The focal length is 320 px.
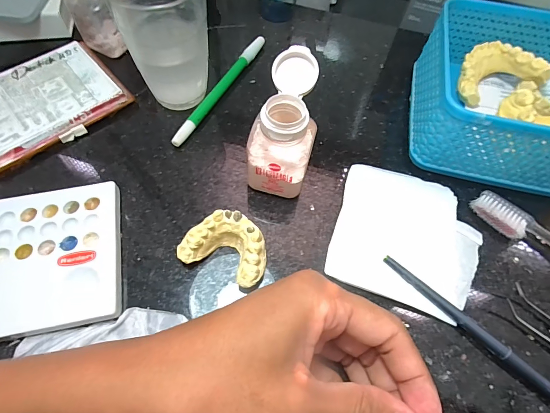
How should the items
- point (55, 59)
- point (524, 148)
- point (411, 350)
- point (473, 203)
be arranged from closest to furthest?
point (411, 350) → point (524, 148) → point (473, 203) → point (55, 59)

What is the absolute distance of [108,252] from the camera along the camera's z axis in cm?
20.2

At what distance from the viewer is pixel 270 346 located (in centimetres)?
13.1

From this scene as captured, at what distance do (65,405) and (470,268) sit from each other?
23.3cm

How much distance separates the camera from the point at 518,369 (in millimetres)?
190

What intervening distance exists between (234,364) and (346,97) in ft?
0.801

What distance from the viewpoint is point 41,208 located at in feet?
0.695

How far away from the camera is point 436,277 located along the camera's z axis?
215 millimetres

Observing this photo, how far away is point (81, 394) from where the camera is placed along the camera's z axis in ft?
0.391

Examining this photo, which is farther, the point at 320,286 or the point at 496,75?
the point at 496,75

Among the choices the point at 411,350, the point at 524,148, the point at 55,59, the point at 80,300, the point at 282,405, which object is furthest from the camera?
the point at 55,59

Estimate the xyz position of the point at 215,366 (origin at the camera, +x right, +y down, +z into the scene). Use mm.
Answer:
(-23, 62, 124)

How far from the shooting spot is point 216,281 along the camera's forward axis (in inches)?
8.28

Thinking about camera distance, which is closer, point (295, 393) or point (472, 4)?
point (295, 393)

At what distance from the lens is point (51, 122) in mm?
243

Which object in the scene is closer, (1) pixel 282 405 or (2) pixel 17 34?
(1) pixel 282 405

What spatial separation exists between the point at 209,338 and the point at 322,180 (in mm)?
155

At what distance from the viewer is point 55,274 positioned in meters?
0.192

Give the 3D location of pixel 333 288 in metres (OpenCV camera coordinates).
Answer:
(0.027, 0.038, 0.151)

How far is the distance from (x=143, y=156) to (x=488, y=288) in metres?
0.263

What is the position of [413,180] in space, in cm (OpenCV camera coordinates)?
(10.2, -2.0, 24.4)

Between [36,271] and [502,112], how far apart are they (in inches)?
13.36

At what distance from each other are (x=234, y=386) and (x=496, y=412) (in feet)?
0.522
